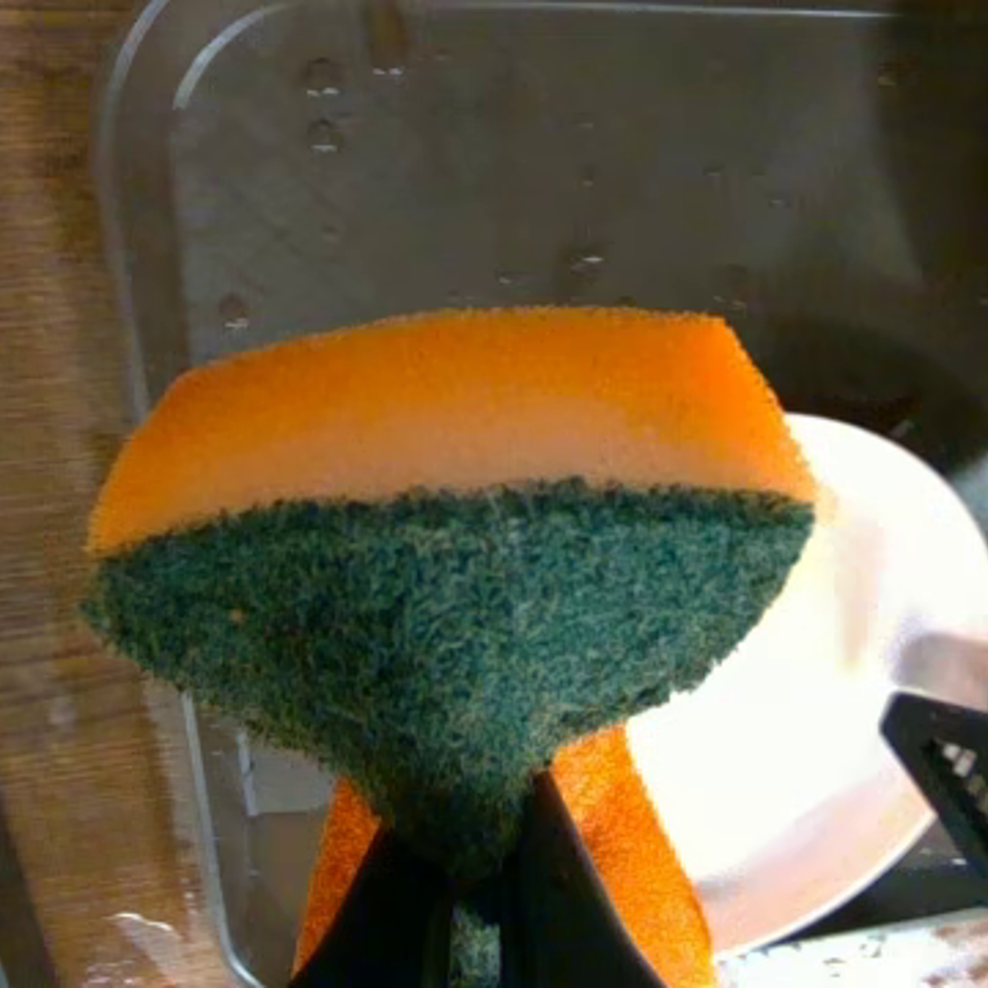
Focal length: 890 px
Prompt: Looking at the picture, what's the actual width of the sponge seen at <456, 511>?
Response: Something like 5.0 cm.

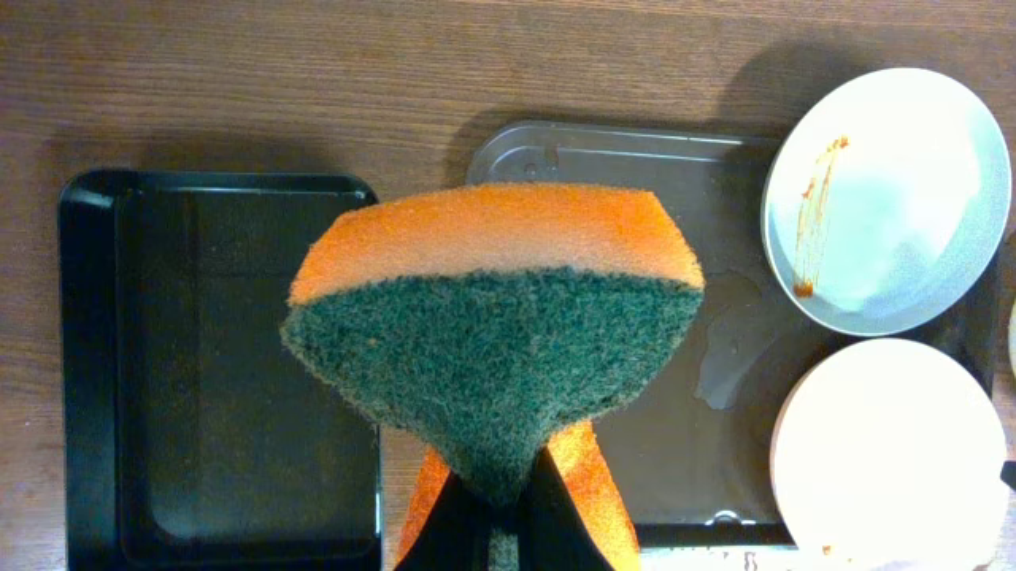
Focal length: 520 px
Prompt: Looking at the picture, what's the actual width of the wiped plate seen at <891, 183>?
Response: Something like 18.7 cm.

